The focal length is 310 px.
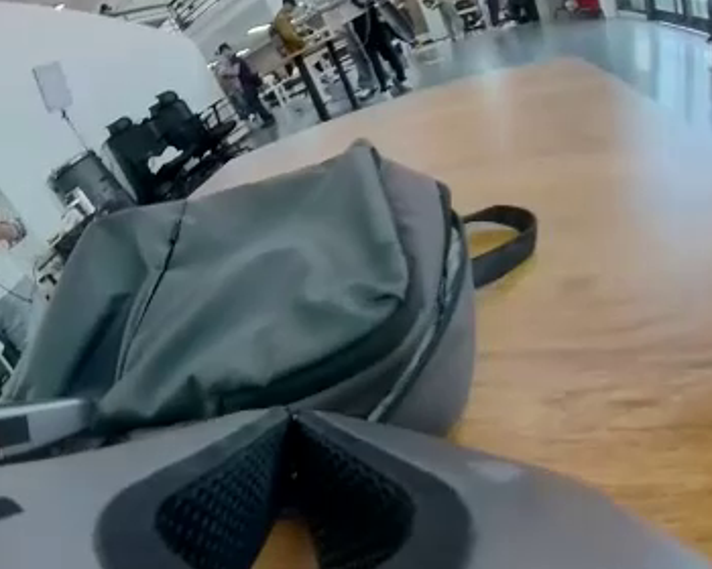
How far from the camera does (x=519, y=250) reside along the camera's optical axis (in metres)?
0.217

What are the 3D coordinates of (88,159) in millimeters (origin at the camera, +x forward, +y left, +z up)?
(2143, 2572, 1223)

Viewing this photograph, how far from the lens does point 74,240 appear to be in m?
1.123

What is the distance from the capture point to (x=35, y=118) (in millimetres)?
1794

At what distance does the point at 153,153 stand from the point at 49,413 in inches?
137.86

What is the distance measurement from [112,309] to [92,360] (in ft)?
0.196

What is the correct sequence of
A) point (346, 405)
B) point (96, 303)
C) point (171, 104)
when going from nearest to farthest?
point (346, 405) < point (96, 303) < point (171, 104)

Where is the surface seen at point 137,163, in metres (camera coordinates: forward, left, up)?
(2.518, 2.230, 1.260)

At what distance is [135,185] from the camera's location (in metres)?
2.664

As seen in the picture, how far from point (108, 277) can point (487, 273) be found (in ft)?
1.216

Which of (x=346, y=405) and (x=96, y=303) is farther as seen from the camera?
(x=96, y=303)

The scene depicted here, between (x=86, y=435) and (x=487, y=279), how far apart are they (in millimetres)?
314

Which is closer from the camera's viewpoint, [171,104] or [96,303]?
[96,303]

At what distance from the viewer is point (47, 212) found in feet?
6.627

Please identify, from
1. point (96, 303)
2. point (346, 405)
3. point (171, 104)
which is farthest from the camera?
point (171, 104)

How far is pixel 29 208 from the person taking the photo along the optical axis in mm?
1843

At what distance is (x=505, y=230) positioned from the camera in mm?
252

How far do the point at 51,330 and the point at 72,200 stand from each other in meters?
2.028

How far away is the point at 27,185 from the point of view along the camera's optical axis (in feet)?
5.909

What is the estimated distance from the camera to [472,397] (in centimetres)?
16.9

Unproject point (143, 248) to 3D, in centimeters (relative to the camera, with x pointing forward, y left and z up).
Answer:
(28.8, 23.5, 3.8)

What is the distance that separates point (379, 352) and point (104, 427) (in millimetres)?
200
